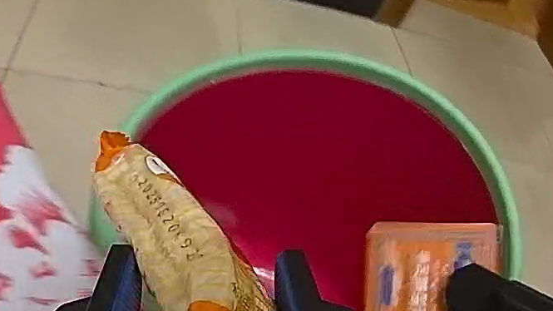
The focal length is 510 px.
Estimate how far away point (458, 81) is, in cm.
141.9
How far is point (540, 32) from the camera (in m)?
1.85
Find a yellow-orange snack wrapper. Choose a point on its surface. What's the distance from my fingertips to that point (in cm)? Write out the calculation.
Where the fingertips would meet: at (212, 262), depth ~ 13.1 cm
Yellow-orange snack wrapper: at (207, 288), depth ~ 10.7 cm
Forward = object depth - fingertip depth = 10.7 - 13.1 = -2.4 cm
Right of the fingertips ~ -0.1 cm
Down from the fingertips ~ 0.0 cm
Total distance = sqrt(forward**2 + right**2 + down**2) = sqrt((-2.4)**2 + (-0.1)**2 + 0.0**2) = 2.4 cm
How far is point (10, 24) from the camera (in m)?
1.09
